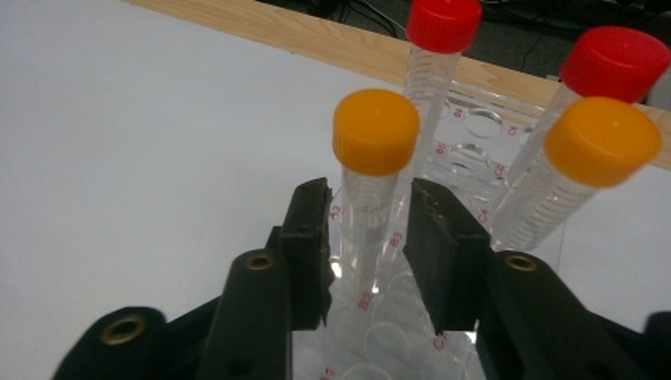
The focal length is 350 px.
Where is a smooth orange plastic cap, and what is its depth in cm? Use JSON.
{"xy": [375, 117], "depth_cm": 8.1}
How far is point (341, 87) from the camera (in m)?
0.279
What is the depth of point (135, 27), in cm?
33.6
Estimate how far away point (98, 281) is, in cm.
18.5
